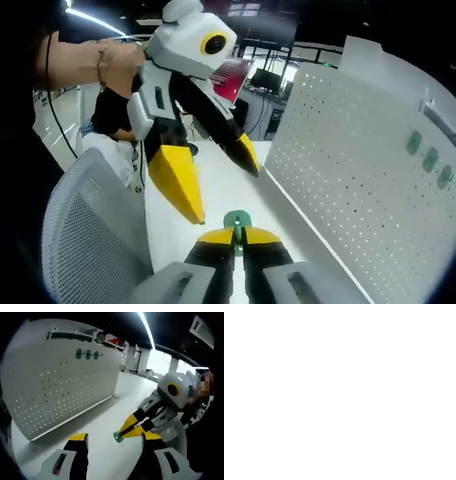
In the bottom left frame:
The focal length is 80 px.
Estimate, in the real 3D scene, the distance from the point at column 65, row 386 to the pegboard near column 59, row 393. Tell me briefly.
Somewhere around 3.9 centimetres.
Report the depth value at the pegboard near column 59, row 393. Answer in a sentence.
It's about 25.2 centimetres away.
Identify whichever of the point at column 97, row 388 and the point at column 81, row 363 lies farther from the camera. Answer in a sentence.
The point at column 97, row 388 is deeper.
